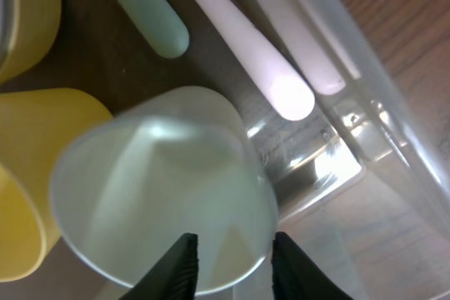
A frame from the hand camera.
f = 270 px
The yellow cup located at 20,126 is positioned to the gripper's left.
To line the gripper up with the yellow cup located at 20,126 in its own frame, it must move 3.5cm up.
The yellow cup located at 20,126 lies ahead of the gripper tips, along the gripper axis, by 2.5cm.
